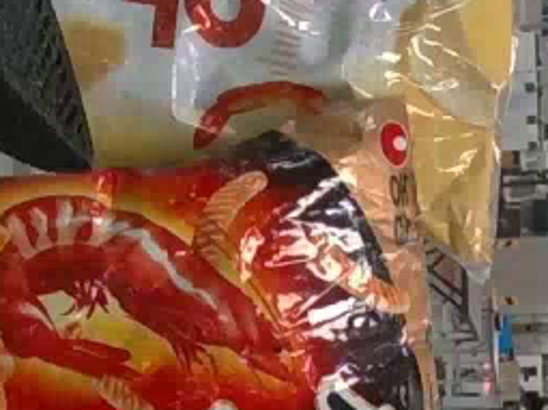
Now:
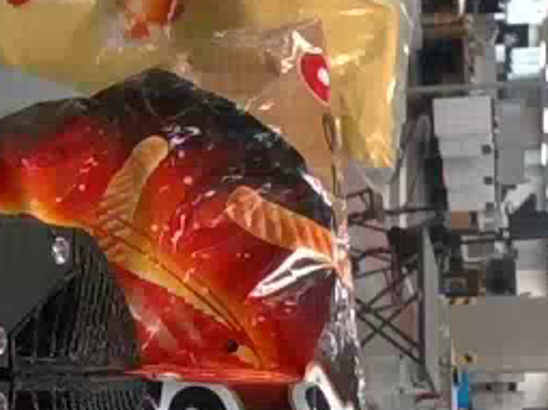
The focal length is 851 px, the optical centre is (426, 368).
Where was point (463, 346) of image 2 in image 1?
[504, 290]
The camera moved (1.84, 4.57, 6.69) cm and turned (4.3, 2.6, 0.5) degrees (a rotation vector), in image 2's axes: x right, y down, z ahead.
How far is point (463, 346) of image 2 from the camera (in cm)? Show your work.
Match in image 1: (504, 290)
Lens distortion: small
Corrected for the turn = (504, 290) rotated by (-4.3, -2.6, -0.5) degrees = (465, 354)
Disparity in y = 354 - 346 = 8 px, too small to triangulate
Estimated depth ~ 639.7 cm
